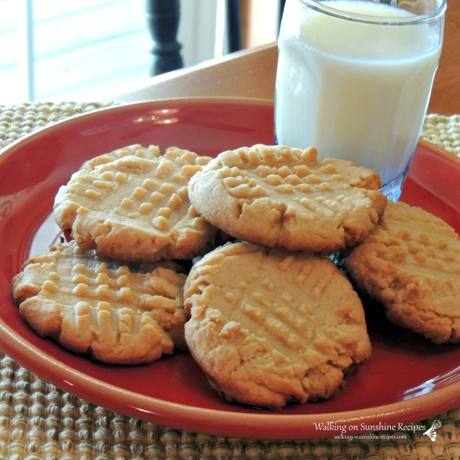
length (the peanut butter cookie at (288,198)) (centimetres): 7.3
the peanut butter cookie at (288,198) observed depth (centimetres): 37.5
